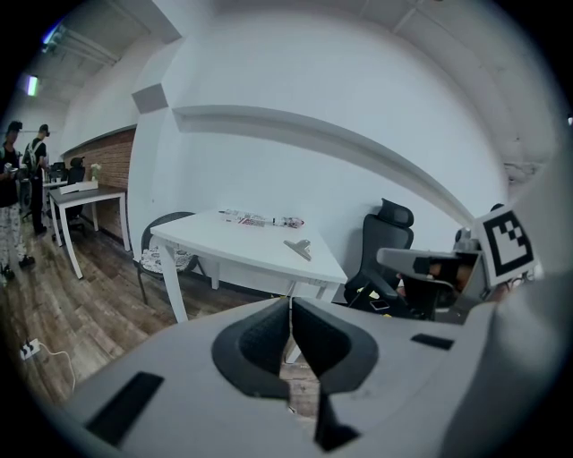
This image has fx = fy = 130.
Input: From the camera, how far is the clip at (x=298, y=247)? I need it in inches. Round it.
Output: 24 in.
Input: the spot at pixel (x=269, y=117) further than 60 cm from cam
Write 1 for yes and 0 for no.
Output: 1
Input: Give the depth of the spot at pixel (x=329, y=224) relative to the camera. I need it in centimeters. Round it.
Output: 102 cm.
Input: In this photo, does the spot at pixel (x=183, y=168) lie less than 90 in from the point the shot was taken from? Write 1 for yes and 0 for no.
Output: 1
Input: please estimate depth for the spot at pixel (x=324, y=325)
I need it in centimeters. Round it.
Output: 7 cm.
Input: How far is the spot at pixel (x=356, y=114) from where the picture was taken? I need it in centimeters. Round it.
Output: 66 cm.
